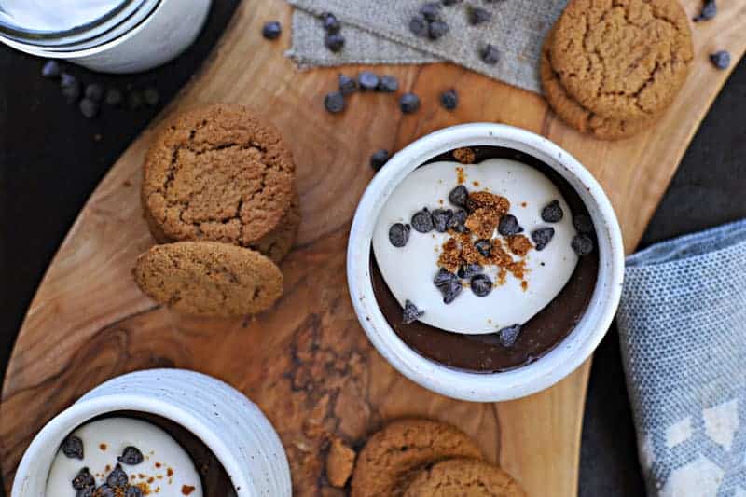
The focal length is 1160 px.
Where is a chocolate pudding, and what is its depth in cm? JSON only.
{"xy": [504, 277], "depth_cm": 39.4}
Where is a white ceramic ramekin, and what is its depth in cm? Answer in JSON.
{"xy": [550, 360], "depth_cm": 38.2}
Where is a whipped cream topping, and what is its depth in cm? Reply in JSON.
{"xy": [427, 246], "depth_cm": 39.4}
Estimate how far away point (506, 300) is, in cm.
39.5
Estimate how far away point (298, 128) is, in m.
0.431
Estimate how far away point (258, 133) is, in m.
0.409
